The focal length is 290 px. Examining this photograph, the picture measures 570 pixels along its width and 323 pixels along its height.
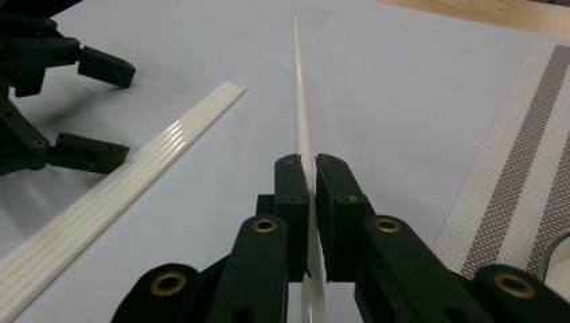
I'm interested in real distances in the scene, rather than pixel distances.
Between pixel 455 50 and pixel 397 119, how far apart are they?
88 millimetres

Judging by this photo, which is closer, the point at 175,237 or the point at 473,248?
the point at 473,248

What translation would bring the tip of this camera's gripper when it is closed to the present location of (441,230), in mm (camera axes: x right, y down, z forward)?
(72, 29, 37)

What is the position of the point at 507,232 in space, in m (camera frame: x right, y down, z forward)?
(0.111, 0.035, 0.144)

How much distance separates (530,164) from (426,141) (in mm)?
55

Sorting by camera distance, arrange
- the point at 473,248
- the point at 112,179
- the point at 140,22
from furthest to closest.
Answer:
the point at 140,22
the point at 112,179
the point at 473,248

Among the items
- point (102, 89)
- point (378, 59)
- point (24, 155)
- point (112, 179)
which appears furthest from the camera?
point (102, 89)

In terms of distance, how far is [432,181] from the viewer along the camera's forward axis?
16.6 cm

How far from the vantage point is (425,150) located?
178 mm

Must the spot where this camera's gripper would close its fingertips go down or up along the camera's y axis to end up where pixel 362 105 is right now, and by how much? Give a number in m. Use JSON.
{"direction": "up", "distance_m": 0.046}

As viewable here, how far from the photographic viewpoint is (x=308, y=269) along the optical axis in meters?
0.084

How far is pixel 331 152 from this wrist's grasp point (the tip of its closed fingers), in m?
0.079

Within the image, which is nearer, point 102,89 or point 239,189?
point 239,189

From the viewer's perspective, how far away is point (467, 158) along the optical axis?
0.561 feet

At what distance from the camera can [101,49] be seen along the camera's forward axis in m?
0.311

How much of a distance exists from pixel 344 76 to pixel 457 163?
0.343 feet

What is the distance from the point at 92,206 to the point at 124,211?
2.2cm

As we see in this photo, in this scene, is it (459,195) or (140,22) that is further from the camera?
(140,22)

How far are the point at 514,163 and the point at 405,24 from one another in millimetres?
154

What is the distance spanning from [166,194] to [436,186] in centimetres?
16.3

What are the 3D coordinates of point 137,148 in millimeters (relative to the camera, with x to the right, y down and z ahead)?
(-108, -9, 214)

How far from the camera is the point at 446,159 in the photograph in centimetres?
17.3

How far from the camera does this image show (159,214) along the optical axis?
179 millimetres

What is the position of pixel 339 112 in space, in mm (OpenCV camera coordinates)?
(39, -34, 207)

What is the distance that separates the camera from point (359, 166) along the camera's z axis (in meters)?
0.179

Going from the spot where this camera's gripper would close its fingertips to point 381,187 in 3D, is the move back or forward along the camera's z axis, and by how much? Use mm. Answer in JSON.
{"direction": "forward", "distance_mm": 56}

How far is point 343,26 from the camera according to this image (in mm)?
269
